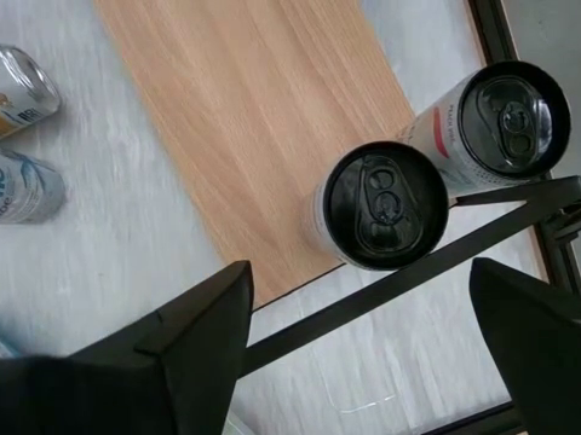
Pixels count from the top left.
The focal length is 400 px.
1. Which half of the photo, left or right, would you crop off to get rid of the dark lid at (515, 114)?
Right
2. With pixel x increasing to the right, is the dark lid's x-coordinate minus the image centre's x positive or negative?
Positive
